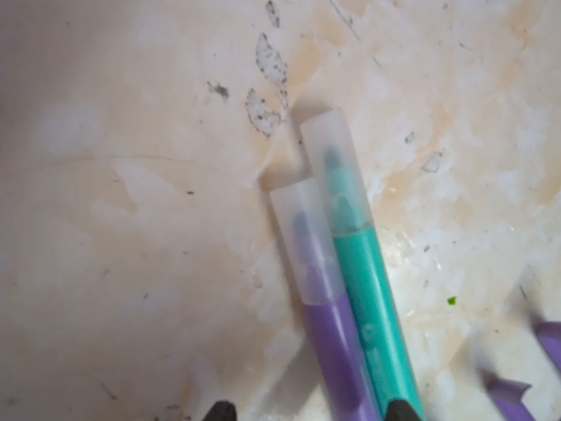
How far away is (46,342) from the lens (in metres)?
0.101

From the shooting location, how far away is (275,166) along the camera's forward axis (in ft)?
0.375

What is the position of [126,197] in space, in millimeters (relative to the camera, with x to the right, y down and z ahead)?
(-45, -3, 105)

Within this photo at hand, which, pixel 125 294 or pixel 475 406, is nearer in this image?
pixel 125 294

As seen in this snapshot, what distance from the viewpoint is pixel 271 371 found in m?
0.113

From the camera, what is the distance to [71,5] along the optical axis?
0.103m

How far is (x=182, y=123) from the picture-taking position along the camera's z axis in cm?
10.9

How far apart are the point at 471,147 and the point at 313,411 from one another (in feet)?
0.357

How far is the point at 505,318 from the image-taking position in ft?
0.432

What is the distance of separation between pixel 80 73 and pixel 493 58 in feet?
0.469

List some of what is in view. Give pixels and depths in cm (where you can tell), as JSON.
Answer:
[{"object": "clear pen cap", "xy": [303, 247]}, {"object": "purple pen", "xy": [335, 348], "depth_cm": 10.6}, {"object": "teal pen", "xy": [375, 306], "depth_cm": 10.7}]

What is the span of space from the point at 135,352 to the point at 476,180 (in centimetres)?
13.2

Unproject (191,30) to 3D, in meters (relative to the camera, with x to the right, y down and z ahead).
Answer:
(-0.026, -0.051, 0.109)

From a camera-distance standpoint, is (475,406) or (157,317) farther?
(475,406)

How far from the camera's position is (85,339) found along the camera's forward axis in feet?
0.337

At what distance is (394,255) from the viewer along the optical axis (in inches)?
4.82

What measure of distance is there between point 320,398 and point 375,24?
0.124 m
